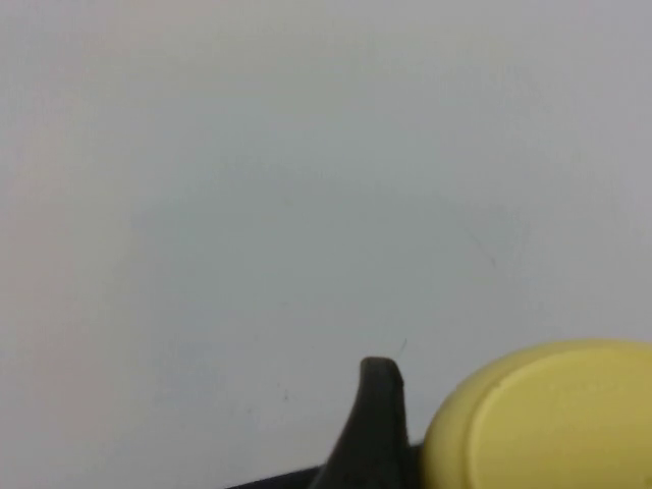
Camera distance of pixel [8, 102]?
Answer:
32.5 centimetres
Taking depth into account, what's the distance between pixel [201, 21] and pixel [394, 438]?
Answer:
29.2 centimetres
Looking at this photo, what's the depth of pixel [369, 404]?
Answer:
9.4 centimetres
